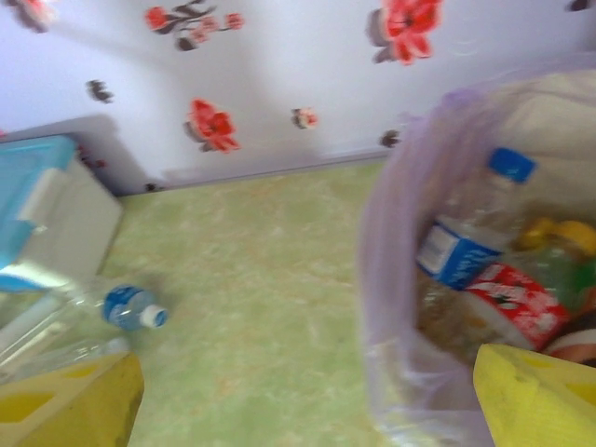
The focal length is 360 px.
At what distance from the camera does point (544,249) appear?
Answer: 272 mm
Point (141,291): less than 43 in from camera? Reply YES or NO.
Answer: YES
